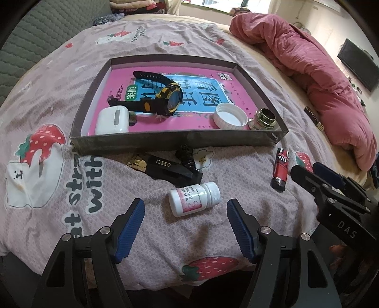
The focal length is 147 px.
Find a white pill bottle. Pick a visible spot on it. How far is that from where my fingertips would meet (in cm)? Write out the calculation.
Where the fingertips would meet: pixel (186, 200), depth: about 13.1 cm
White pill bottle: pixel (194, 199), depth: about 12.9 cm
Forward = object depth - fingertip depth = 12.9 - 13.1 = -0.2 cm
Right of the fingertips: about 0.7 cm
Down from the fingertips: about -0.2 cm
Total distance = sqrt(forward^2 + right^2 + down^2) = sqrt((-0.2)^2 + 0.7^2 + (-0.2)^2) = 0.8 cm
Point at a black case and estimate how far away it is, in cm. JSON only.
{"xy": [173, 169], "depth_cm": 15.6}
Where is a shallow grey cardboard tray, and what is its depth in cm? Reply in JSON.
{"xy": [180, 140], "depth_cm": 16.3}
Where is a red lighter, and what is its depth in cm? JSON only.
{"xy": [281, 169], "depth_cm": 18.8}
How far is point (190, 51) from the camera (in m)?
0.36
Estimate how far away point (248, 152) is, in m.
0.20
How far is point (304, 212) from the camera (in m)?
0.17
